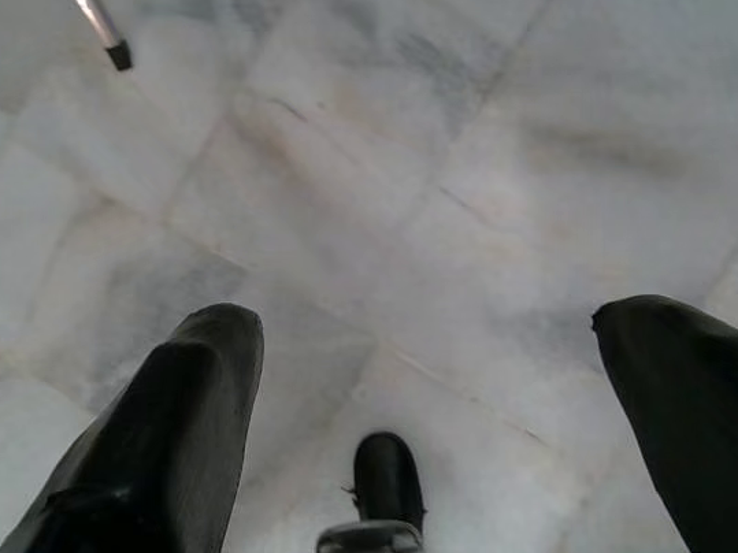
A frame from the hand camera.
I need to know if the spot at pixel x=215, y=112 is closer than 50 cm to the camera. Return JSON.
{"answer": false}
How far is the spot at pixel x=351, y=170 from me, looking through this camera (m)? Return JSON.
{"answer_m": 0.677}
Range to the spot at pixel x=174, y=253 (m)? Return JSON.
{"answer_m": 0.694}
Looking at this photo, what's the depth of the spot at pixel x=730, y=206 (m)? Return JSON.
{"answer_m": 0.619}
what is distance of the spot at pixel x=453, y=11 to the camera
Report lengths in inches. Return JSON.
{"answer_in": 26.8}
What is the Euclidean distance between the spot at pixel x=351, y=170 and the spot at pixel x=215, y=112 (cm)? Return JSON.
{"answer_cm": 19.9}
